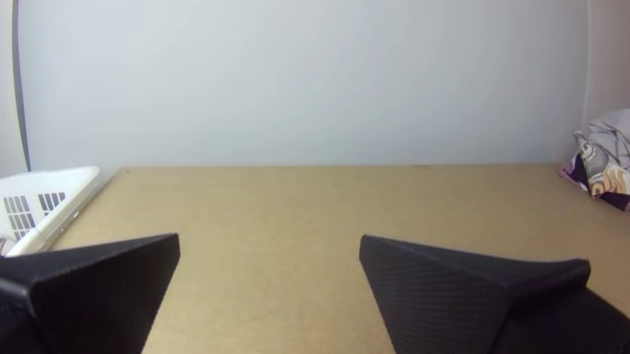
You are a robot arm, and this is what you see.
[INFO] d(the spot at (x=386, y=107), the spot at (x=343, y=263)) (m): 0.471
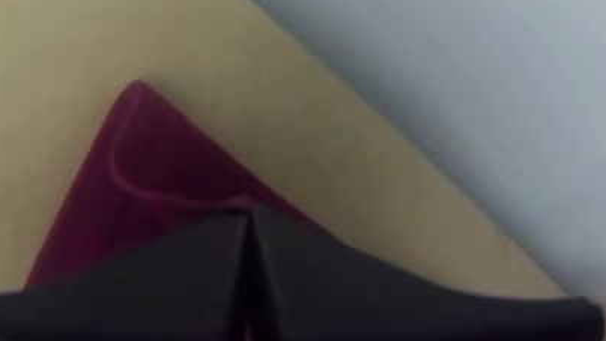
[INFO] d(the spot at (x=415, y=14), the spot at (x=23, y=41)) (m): 0.309
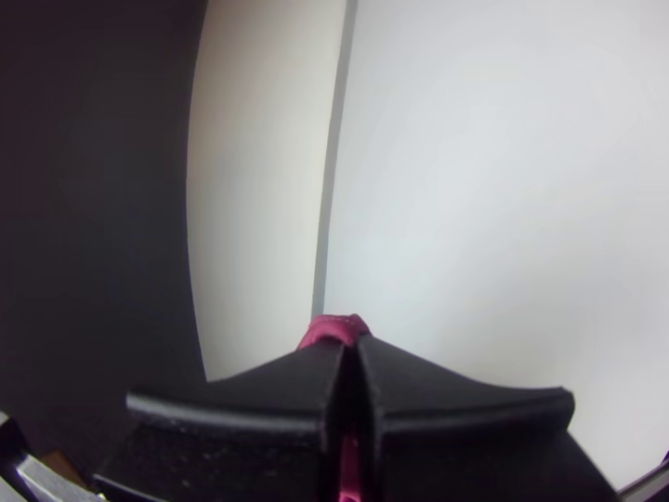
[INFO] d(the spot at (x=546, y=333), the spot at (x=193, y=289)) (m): 1.055
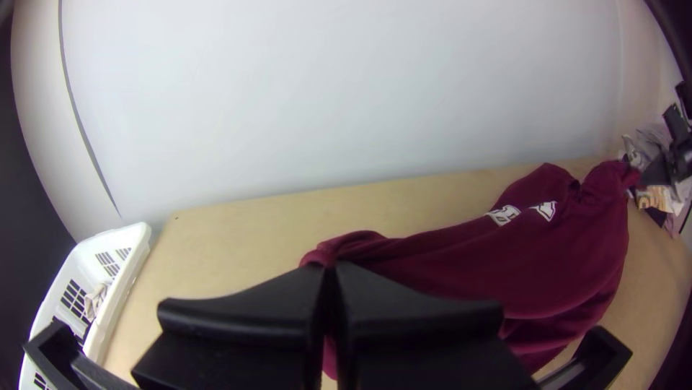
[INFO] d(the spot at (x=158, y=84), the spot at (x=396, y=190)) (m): 0.534
